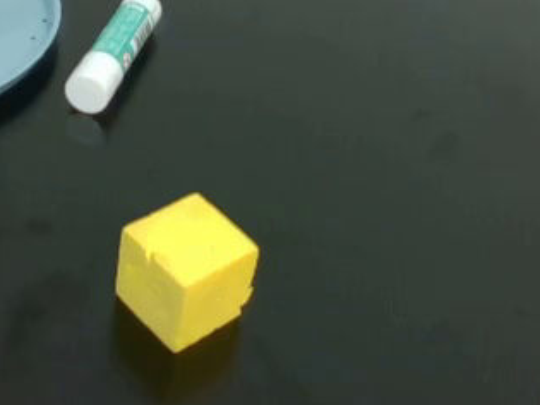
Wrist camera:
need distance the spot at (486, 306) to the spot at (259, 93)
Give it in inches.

Somewhere around 6.1 inches.

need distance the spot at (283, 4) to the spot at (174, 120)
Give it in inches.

Somewhere around 5.3 inches.

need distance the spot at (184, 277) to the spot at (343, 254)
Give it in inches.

Somewhere around 3.8 inches.

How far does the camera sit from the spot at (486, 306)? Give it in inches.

Roughly 16.8 inches.

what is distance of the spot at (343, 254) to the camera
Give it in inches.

Approximately 16.9 inches.

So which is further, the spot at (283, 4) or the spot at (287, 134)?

The farther one is the spot at (283, 4).

